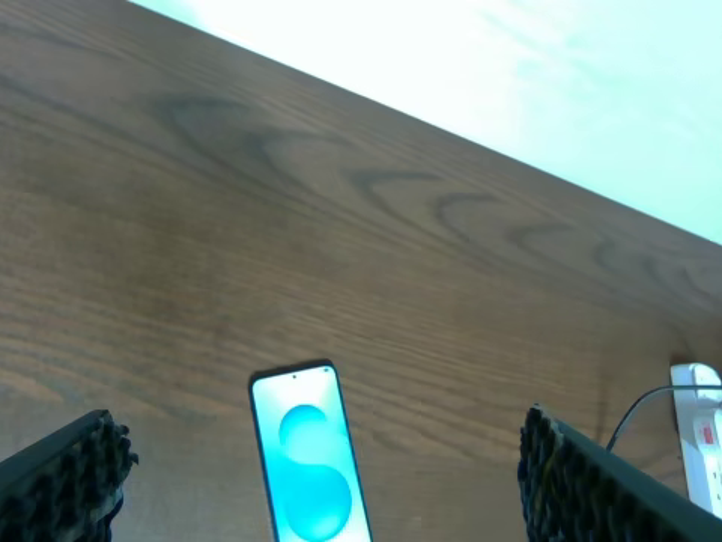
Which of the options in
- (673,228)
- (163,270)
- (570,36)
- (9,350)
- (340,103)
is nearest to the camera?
(9,350)

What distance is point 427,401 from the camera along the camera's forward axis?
0.452m

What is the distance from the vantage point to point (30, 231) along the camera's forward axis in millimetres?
341

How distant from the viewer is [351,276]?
455 millimetres

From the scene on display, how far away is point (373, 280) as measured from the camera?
464 millimetres

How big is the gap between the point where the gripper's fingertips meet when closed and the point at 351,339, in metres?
0.341

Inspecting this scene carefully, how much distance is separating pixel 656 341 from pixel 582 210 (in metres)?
0.186

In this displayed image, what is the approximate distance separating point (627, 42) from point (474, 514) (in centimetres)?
44.0

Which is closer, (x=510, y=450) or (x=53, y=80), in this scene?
(x=53, y=80)

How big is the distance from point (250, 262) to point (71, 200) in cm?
14.6

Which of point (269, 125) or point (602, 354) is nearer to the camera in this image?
point (269, 125)

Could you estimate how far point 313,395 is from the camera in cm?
39.6

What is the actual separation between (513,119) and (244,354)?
0.383 m

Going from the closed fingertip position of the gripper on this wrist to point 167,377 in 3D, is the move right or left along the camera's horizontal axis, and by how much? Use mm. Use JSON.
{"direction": "left", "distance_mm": 137}

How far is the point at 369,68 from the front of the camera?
0.492 metres

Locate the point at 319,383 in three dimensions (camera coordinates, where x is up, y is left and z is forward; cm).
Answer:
(-9.2, 3.5, 40.1)

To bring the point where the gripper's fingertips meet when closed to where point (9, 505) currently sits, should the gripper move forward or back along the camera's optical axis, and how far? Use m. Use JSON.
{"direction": "back", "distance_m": 0.032}

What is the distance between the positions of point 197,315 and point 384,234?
0.652ft

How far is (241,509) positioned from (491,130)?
460 millimetres

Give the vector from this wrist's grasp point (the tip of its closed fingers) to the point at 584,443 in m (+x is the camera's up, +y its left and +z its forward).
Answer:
(0.005, -0.045, -0.011)

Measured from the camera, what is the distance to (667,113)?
52.2 centimetres

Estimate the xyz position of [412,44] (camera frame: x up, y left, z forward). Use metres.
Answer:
(0.212, -0.048, 0.461)

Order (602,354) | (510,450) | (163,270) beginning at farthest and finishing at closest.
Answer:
1. (602,354)
2. (510,450)
3. (163,270)

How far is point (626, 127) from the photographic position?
545 mm

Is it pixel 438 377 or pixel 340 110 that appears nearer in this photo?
pixel 438 377

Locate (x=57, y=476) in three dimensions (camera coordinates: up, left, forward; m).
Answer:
(-0.032, 0.048, 0.073)

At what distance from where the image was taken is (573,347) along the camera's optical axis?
0.560 m
